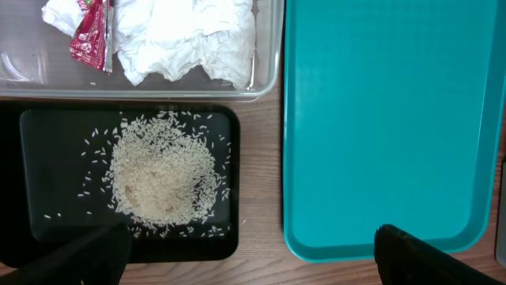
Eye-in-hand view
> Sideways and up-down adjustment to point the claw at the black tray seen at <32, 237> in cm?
left 27.8 / down 17.4
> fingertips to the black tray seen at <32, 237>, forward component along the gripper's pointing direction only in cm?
16.4
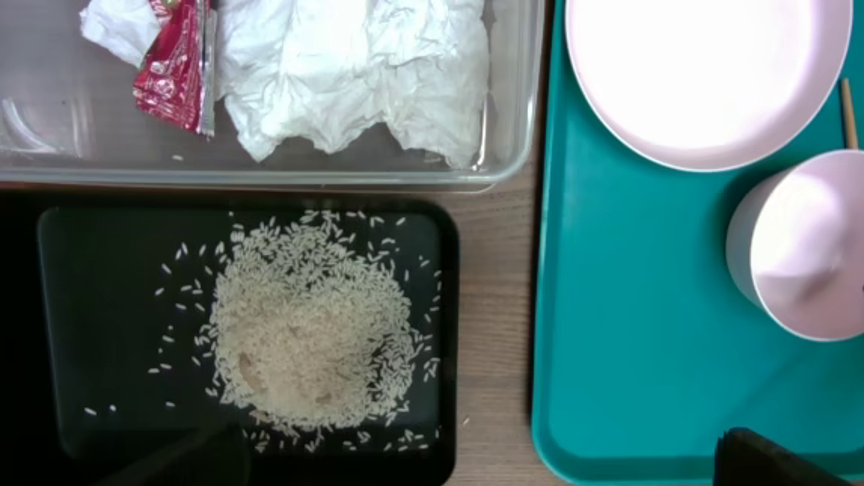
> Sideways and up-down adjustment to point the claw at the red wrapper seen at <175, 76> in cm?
left 15.9 / up 5.3
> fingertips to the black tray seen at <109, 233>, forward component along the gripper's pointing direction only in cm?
21.2
